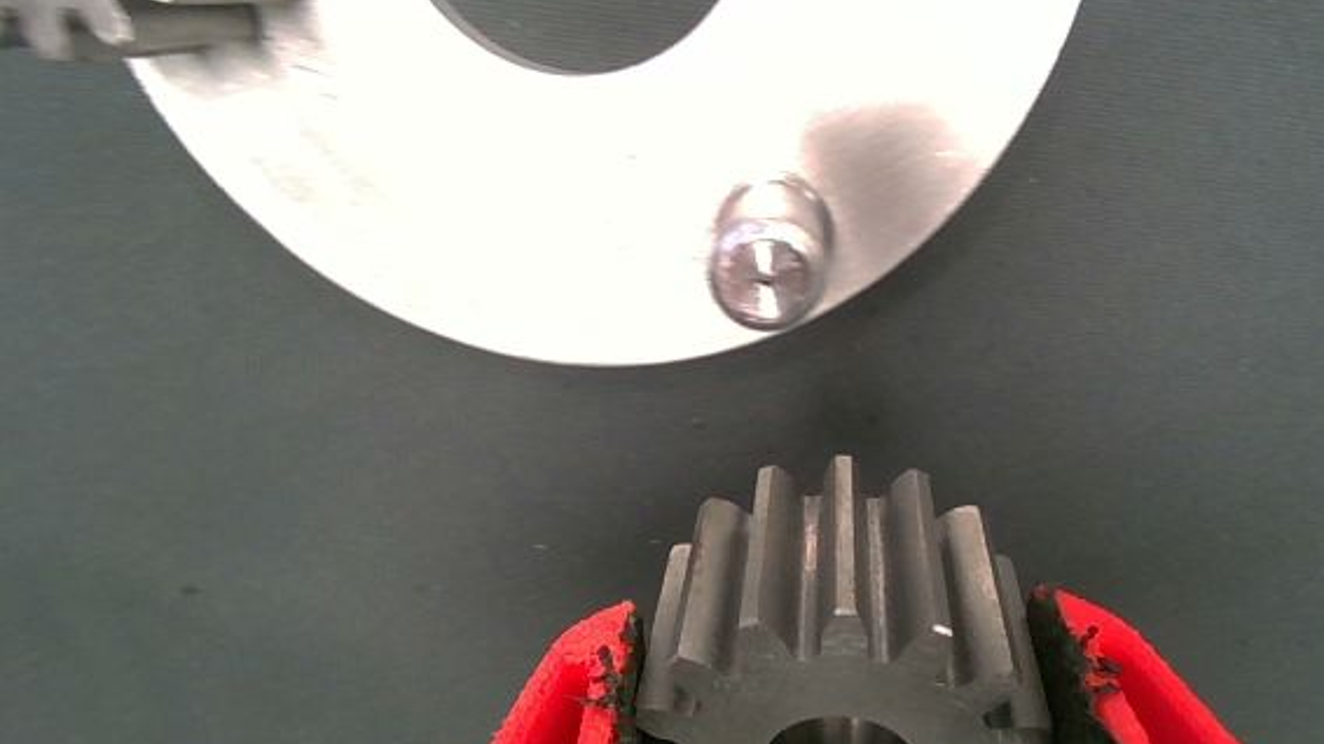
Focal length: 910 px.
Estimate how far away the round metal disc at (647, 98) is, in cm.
12.2
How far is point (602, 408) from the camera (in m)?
0.145
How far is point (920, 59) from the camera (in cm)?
11.4
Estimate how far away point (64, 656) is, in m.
0.174
